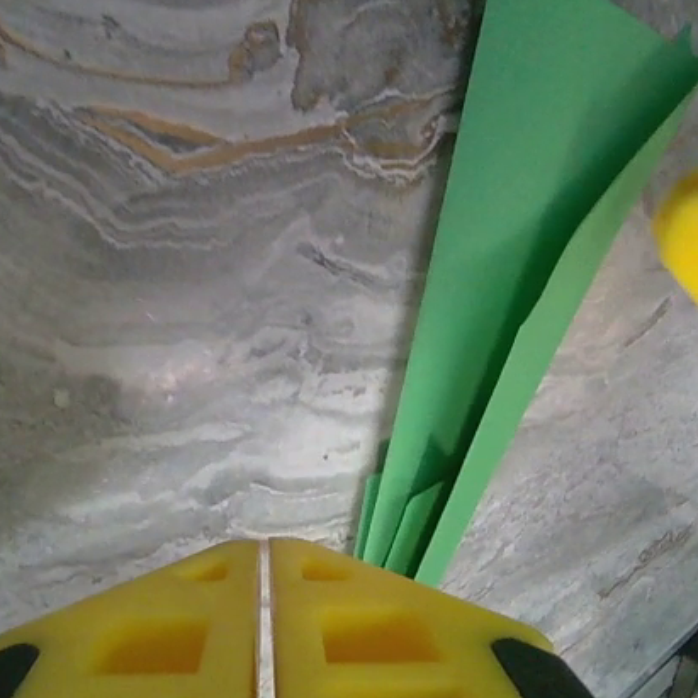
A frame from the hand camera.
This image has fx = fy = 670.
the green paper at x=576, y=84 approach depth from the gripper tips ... 0.076 m
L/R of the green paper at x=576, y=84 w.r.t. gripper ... Right
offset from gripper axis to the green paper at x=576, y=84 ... Right by 0.065 m, then up by 0.058 m
